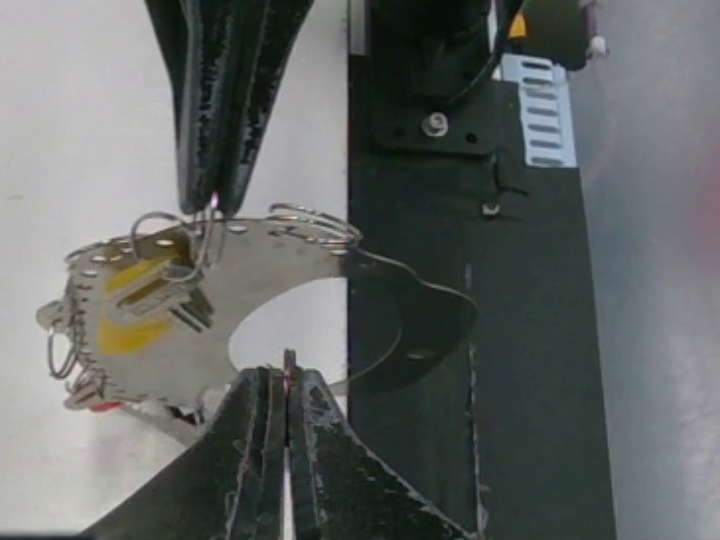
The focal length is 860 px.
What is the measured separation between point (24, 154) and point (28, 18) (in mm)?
85

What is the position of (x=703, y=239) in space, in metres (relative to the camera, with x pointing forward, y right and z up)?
(0.487, 0.189, 0.017)

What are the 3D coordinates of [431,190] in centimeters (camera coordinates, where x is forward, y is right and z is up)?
(46.5, 3.7, 4.3)

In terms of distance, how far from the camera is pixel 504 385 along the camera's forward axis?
43.0 centimetres

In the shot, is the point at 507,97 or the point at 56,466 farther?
the point at 507,97

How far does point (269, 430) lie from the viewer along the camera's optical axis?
11.1 cm

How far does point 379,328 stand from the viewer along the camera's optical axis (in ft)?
1.412

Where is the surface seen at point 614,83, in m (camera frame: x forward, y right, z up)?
(0.519, 0.149, 0.110)

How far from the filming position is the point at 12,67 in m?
0.444

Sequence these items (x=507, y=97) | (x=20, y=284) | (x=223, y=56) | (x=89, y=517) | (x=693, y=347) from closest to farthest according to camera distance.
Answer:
(x=223, y=56) < (x=89, y=517) < (x=20, y=284) < (x=693, y=347) < (x=507, y=97)

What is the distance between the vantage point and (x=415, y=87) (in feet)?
1.576

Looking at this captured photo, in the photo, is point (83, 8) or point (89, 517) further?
point (83, 8)

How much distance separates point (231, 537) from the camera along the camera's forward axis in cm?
7.7

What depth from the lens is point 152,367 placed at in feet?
0.702

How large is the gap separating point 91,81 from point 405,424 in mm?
243

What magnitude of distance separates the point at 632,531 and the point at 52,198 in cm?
32.6

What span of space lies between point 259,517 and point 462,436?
340mm

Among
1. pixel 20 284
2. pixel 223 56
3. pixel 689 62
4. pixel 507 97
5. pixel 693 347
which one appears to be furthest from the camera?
pixel 689 62

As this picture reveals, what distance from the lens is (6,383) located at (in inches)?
15.03

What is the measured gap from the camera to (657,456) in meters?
0.431

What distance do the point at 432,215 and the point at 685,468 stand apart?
0.178m

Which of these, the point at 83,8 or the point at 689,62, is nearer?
the point at 83,8

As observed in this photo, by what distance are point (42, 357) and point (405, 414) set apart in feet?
0.570
